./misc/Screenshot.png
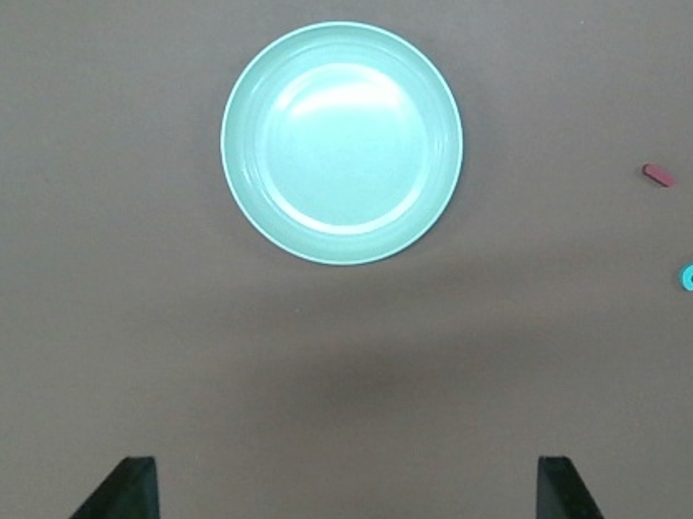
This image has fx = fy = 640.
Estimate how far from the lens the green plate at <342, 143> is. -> 21.3 in
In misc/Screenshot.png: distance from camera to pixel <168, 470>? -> 24.0 in
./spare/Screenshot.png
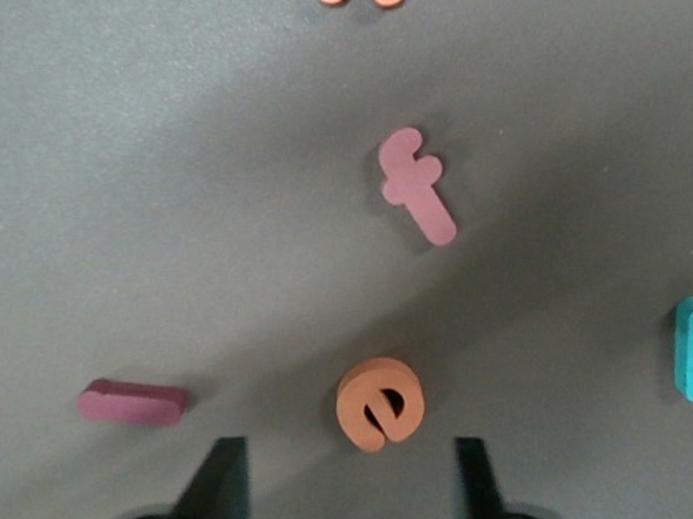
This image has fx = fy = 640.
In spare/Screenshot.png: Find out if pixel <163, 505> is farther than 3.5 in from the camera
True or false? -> true
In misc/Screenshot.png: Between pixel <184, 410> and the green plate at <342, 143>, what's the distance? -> 11.0 in
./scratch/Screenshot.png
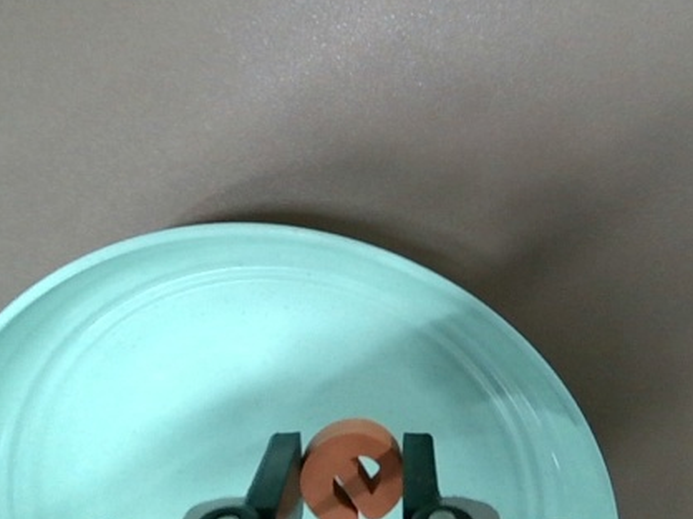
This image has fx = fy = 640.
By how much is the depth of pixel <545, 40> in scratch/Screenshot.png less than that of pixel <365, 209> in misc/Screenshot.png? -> 15.0 in
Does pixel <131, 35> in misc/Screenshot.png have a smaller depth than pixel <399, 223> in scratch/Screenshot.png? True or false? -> false
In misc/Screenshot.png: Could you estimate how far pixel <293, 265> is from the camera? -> 22.4 in
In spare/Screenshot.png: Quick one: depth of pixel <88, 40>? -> 6.4 in
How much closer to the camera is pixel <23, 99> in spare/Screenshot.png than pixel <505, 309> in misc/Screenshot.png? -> 15.6 in
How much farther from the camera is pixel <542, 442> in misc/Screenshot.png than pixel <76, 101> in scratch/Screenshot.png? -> 15.8 in
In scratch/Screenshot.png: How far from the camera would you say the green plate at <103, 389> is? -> 7.7 in
